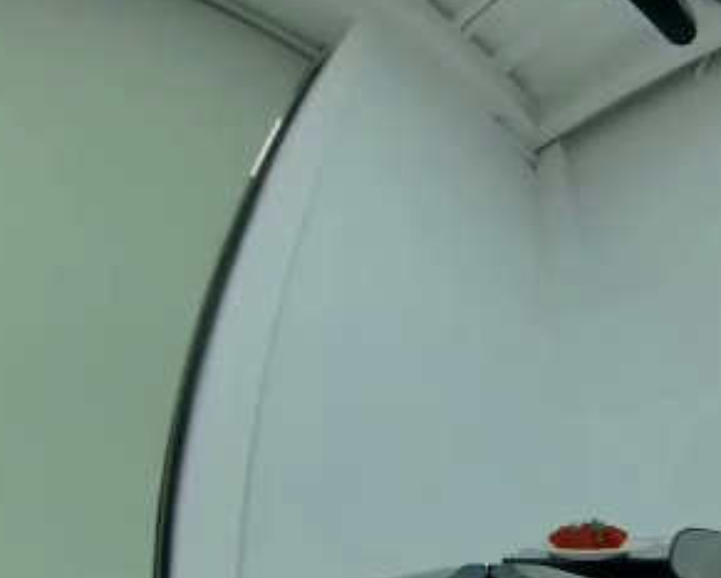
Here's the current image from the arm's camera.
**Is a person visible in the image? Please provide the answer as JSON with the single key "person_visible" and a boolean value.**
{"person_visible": false}

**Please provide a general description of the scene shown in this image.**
The image shows an indoor space dominated by pale walls, with a dark, curved-looking strip running from the bottom towards the ceiling on the left. White beams are visible overhead, and a dark object protrudes into the upper right corner. Near the lower right, red strawberries with green leaves rest on a light-coloured plate.

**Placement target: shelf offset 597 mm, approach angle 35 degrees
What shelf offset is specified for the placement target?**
597 mm

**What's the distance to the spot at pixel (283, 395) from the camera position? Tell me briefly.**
In camera coordinates, the spot at pixel (283, 395) has a depth of 668 mm.

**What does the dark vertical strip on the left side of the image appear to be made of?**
Possibly metal

